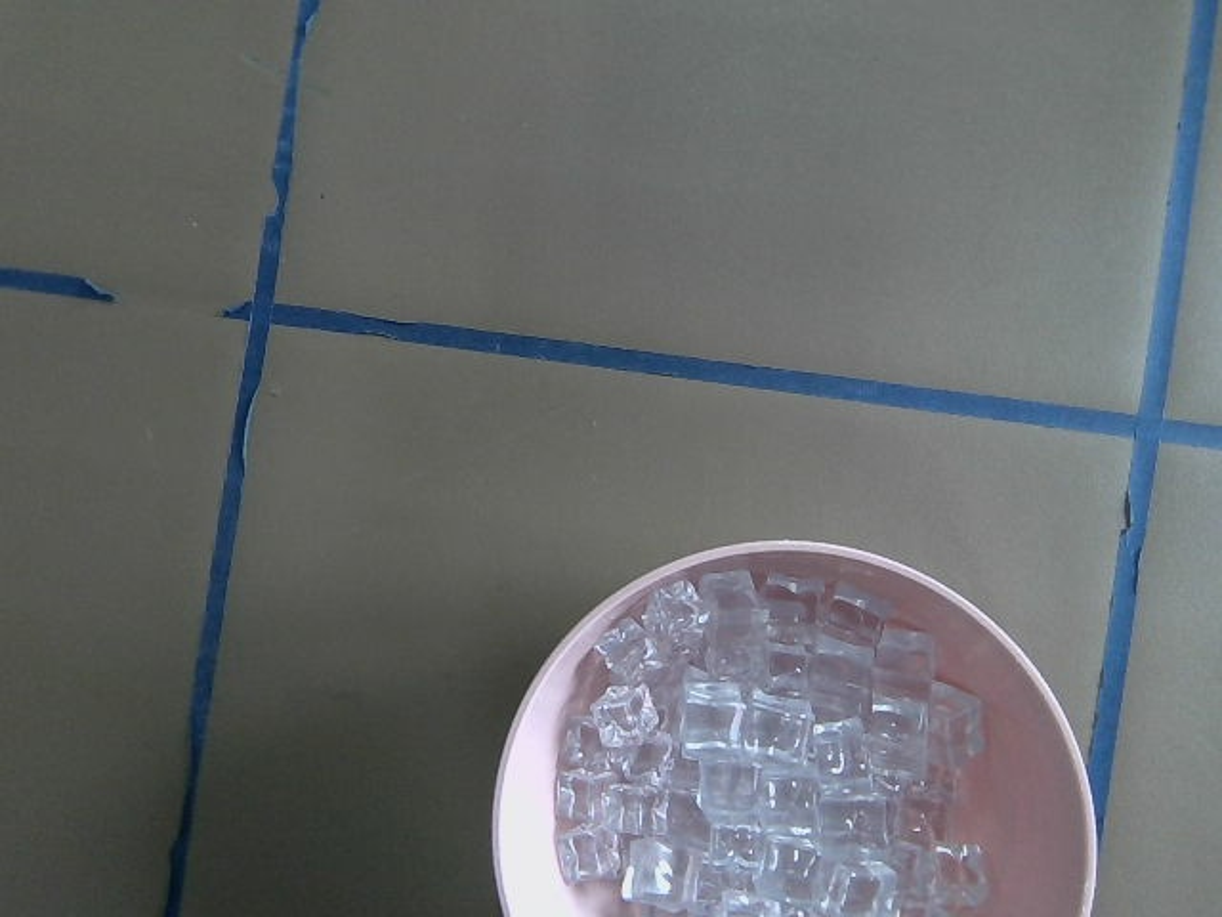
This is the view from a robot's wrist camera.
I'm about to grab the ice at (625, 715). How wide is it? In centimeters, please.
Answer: 2.4 centimeters
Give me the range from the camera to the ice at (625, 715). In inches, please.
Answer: 13.7 inches
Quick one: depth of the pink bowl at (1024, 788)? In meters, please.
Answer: 0.322 meters
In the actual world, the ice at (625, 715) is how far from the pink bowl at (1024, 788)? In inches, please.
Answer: 5.9 inches
